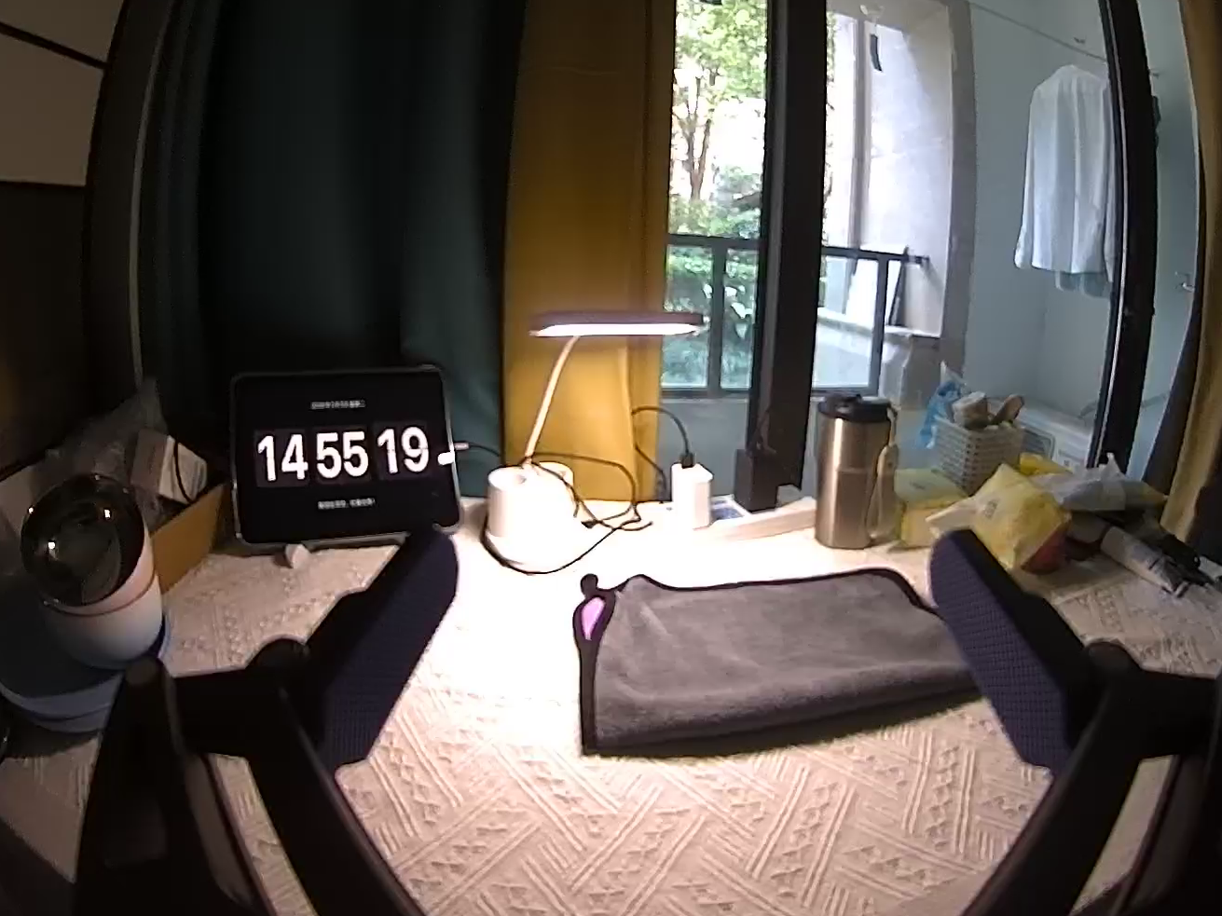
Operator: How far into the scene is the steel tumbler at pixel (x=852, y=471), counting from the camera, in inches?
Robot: 22.4 inches
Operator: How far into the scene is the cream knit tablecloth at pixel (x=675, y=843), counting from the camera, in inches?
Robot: 9.1 inches
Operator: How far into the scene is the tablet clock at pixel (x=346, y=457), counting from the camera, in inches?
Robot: 20.0 inches
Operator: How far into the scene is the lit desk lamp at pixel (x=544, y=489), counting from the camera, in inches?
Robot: 22.2 inches
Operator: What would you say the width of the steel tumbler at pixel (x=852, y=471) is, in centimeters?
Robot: 8.1 centimeters
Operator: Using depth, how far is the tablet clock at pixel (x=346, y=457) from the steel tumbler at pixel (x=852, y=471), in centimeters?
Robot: 52.3 centimeters
